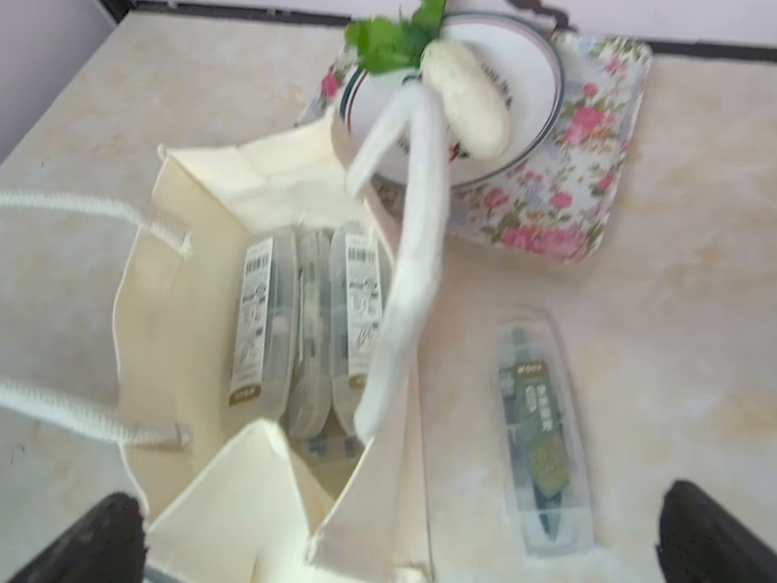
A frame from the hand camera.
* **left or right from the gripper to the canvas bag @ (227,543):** Left.
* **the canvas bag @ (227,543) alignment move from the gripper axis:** 8.4 centimeters left and 15.4 centimeters down.
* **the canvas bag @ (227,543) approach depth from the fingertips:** 9.9 centimeters.
